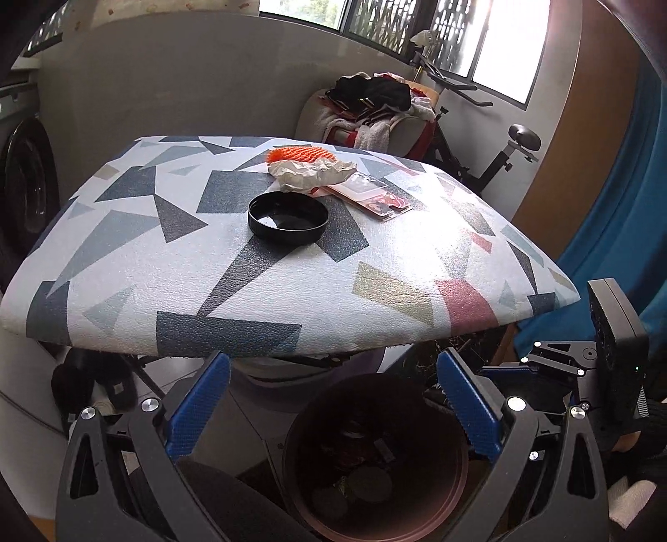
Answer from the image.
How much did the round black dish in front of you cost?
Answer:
I can't tell its price from the photo.
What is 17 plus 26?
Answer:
It's 43.
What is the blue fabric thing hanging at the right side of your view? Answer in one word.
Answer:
Curtain
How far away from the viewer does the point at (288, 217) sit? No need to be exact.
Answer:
That's 306 millimetres.
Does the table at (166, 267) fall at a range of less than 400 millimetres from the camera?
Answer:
Yep
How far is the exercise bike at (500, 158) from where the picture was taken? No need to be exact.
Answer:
Its depth is about 1085 millimetres.
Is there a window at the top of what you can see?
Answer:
Yes, there is.
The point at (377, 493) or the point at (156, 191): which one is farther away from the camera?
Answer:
The point at (377, 493).
